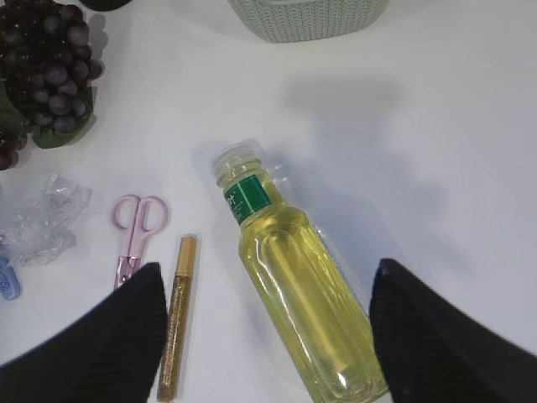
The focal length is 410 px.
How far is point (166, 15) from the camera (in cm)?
41.5
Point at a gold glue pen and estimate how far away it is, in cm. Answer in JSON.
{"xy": [170, 365], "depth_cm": 32.8}
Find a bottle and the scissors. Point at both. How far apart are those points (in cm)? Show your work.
Bottle: pixel (323, 327), depth ~ 27.8 cm
Scissors: pixel (135, 235), depth ~ 36.2 cm
Gap across the image ~ 16.2 cm
Depth gap = 36.2 - 27.8 = 8.4 cm
Straight-line distance = sqrt(gap across the image**2 + depth gap**2) = sqrt(16.2**2 + 8.4**2) = 18.2 cm
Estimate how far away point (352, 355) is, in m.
0.273
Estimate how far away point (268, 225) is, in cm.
29.5
